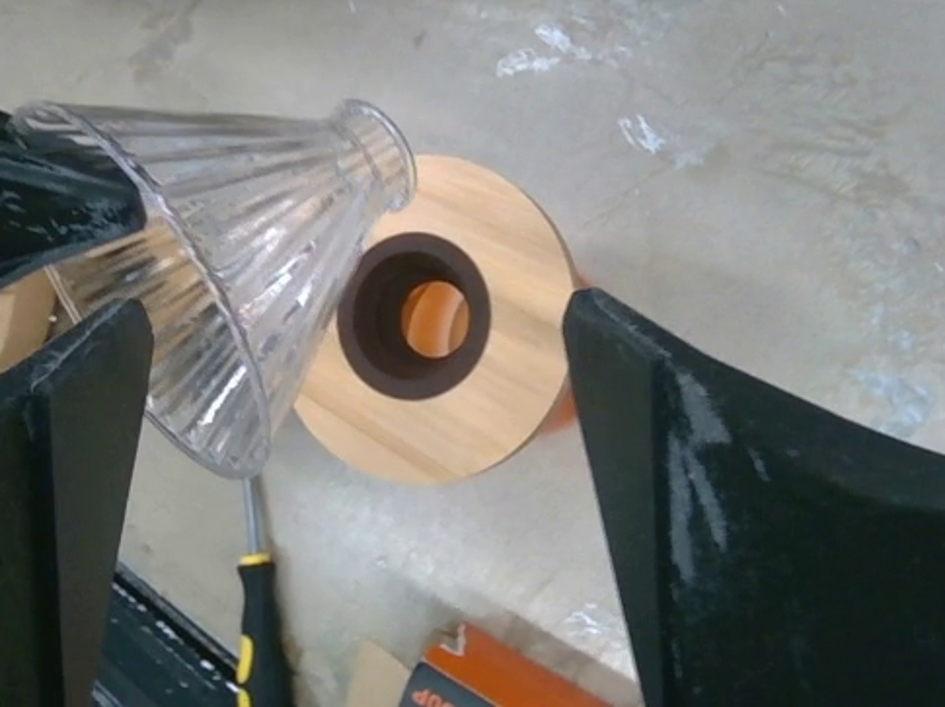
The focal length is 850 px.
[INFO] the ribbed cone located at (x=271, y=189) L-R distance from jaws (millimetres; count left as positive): 17
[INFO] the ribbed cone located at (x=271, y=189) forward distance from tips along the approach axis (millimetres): 62
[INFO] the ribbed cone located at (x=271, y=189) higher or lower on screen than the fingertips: higher
